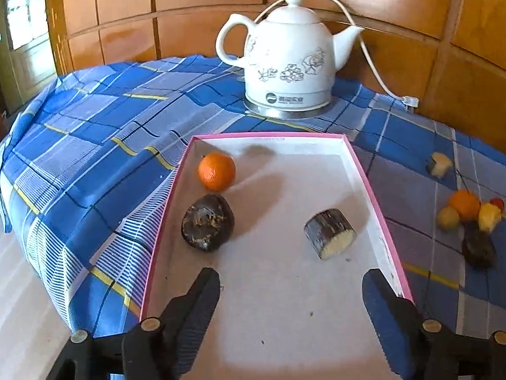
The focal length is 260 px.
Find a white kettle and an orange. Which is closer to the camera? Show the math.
White kettle: pixel (291, 61), depth: about 33.0 cm
Orange: pixel (217, 167), depth: about 24.7 cm
Depths: 24.7 < 33.0
Closer: orange
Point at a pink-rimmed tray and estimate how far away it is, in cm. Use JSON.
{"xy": [291, 366], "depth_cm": 15.5}
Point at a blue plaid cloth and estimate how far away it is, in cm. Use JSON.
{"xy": [86, 163], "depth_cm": 27.6}
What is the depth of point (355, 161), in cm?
27.7
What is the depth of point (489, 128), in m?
0.422
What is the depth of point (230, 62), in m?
0.386
